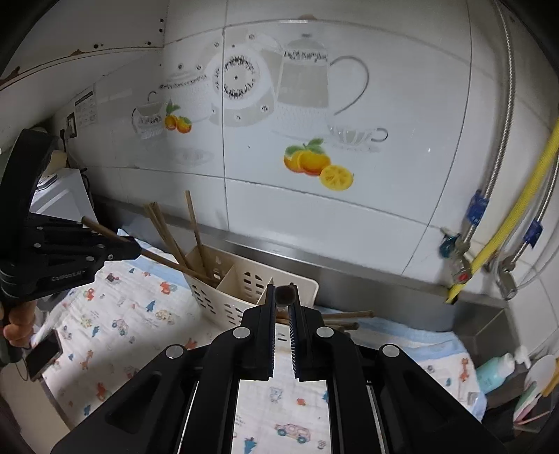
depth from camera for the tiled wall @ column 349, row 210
The camera is 30.1 cm from the tiled wall @ column 349, row 210.

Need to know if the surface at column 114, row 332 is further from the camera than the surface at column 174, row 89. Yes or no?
Yes

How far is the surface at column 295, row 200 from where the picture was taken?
32.3 cm or so.

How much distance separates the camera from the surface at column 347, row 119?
Roughly 22.7 cm from the viewpoint.

